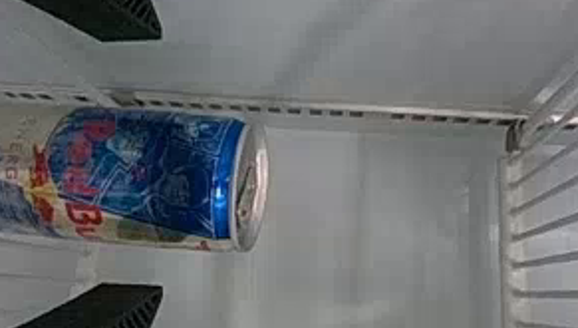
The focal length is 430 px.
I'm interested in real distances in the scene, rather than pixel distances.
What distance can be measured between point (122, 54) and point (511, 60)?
0.217 m

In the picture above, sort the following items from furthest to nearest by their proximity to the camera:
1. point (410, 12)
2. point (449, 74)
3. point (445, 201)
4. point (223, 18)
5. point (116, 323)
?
point (445, 201)
point (449, 74)
point (223, 18)
point (410, 12)
point (116, 323)

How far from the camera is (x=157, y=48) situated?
0.247 meters

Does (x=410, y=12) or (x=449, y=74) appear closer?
(x=410, y=12)

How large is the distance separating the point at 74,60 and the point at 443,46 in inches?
8.51

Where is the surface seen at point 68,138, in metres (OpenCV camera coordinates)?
(-0.077, -0.009, 0.157)

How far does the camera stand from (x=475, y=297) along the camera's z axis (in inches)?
11.25

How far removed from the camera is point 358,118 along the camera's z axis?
0.300m

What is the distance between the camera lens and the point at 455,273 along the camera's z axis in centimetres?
29.1

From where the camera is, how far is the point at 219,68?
262mm

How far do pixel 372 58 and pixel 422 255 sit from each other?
14.6cm

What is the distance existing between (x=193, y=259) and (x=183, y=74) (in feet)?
0.434

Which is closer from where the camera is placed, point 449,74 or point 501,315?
point 449,74

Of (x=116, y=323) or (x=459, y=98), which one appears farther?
(x=459, y=98)

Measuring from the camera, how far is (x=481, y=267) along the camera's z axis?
0.951 ft

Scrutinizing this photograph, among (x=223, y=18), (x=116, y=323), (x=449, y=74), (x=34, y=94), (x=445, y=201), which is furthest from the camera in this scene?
(x=445, y=201)

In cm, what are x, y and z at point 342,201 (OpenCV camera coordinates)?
(4.0, 2.7, 31.2)

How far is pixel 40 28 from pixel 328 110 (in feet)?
0.569

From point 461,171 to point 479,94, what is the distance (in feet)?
0.235

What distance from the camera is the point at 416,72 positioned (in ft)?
0.779

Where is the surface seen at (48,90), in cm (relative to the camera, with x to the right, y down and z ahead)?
(-14.3, -4.4, 26.8)

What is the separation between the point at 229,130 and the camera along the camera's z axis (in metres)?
0.155

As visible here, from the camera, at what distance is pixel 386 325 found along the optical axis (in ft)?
0.950
